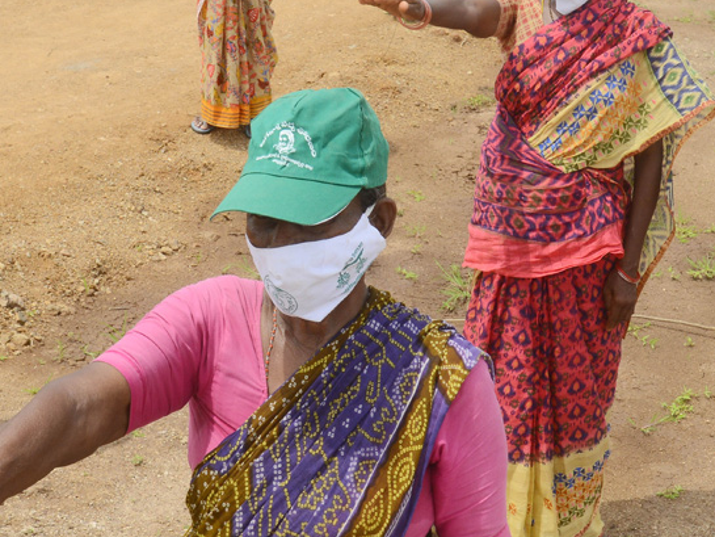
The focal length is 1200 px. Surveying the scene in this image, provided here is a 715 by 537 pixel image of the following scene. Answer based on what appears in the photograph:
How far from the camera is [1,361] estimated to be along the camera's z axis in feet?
16.6

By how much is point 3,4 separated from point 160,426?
20.1 ft

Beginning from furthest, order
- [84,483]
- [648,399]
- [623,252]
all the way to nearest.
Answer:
[648,399]
[84,483]
[623,252]

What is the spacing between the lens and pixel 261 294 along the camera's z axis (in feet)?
6.76

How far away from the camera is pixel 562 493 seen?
12.7 feet

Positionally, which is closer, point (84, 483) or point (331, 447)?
point (331, 447)

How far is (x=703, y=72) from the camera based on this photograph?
893 centimetres

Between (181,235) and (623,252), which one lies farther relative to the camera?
(181,235)

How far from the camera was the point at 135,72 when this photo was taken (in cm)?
833

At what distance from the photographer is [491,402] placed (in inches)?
76.3

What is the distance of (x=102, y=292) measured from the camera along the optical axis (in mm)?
5652

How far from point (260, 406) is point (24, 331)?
11.7 ft

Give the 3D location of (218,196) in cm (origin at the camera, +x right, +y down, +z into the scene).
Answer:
(-78, -40, 668)

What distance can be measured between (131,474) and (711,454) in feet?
7.24

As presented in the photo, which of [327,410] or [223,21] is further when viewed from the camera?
[223,21]

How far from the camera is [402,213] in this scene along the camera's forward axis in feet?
21.3

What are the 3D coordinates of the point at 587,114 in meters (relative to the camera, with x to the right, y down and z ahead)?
(0.64, -0.43, 3.36)

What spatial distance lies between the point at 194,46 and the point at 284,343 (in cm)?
714

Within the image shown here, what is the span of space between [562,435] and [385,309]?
2014 millimetres

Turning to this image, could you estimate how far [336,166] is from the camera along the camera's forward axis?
1.79 m

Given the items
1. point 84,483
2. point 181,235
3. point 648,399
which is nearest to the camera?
point 84,483

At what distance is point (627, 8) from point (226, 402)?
1977 millimetres

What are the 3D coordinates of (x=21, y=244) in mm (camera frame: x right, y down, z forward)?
(-1663, -118, 5934)
